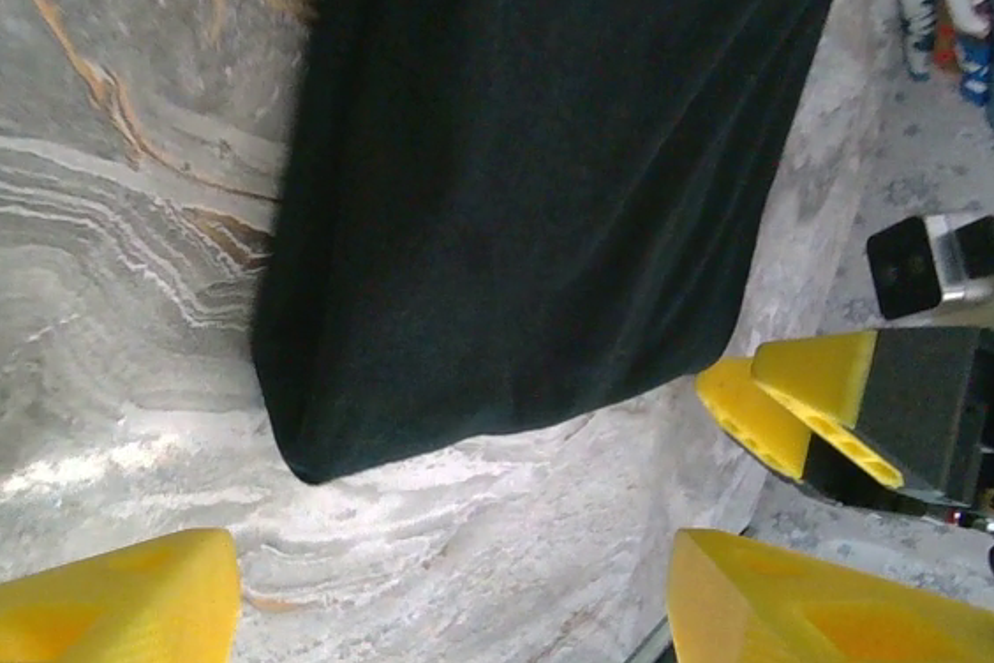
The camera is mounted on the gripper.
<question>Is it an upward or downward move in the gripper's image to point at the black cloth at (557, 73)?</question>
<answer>Up</answer>
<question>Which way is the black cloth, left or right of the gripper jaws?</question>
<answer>Right</answer>
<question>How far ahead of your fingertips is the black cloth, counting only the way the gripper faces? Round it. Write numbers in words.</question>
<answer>Ten centimetres</answer>
